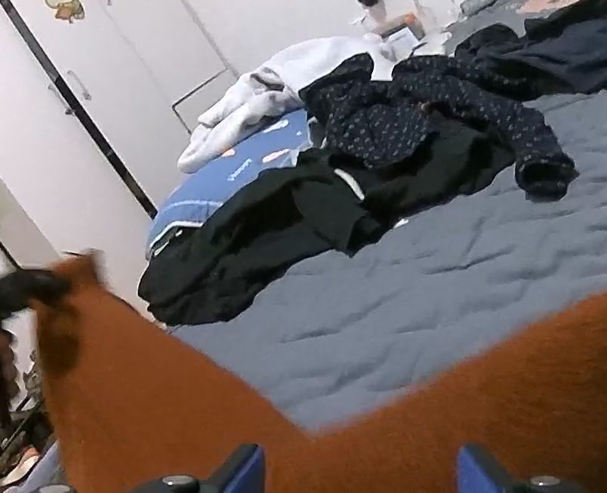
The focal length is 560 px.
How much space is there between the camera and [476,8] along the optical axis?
142.8 cm

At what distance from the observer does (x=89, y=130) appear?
75.54 inches

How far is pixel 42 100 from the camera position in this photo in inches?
71.27

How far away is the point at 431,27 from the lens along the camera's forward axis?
1.806 m

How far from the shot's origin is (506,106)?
0.551m

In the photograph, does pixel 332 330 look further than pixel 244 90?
No

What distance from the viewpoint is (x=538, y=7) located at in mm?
1100

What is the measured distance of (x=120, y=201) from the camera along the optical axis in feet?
6.503

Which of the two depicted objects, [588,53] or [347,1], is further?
[347,1]

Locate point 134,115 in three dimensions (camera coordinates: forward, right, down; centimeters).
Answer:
(204.1, -64.5, -50.5)

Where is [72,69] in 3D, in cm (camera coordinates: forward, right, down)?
(187.1, -84.4, -66.0)

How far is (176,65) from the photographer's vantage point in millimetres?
2227

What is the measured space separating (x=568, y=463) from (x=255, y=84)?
106.2cm

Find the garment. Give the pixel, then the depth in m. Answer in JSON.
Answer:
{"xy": [520, 405], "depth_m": 0.216}

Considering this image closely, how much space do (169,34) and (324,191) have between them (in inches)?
75.67

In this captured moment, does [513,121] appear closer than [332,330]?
No

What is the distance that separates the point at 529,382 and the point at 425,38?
1.771m

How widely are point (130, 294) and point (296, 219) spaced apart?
1473mm

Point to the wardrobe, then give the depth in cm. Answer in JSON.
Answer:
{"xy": [67, 65], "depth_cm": 185.5}
